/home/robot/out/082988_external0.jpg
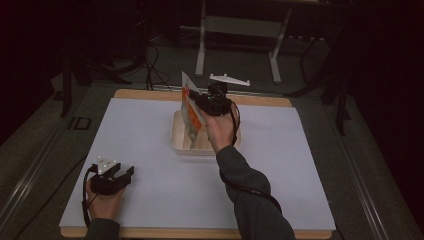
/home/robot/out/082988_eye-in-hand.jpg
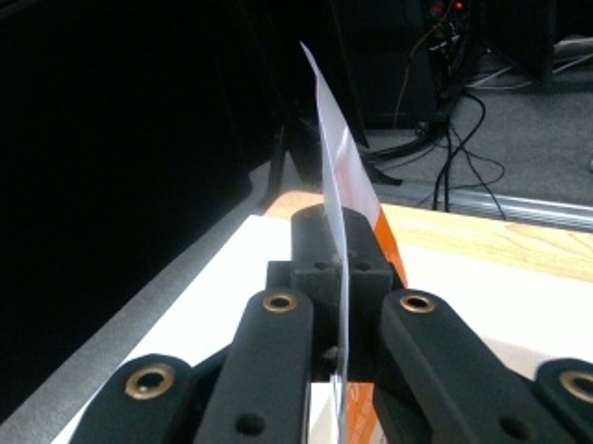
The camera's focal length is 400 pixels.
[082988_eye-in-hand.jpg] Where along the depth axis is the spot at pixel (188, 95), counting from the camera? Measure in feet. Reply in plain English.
That's 4ft.
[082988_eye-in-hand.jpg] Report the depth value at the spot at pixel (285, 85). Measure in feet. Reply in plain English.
It's 5ft away.
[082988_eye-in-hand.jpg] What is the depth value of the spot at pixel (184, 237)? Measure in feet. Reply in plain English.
The spot at pixel (184, 237) sits about 5ft away.
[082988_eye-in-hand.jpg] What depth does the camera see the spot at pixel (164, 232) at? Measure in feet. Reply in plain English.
4ft from the camera.
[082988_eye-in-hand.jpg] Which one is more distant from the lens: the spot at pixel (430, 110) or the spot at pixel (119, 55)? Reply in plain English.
That would be the spot at pixel (430, 110).
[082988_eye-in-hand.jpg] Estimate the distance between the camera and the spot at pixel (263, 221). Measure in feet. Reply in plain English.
About 2ft.
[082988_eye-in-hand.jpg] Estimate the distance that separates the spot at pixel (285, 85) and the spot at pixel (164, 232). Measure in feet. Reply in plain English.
Estimated: 2ft.
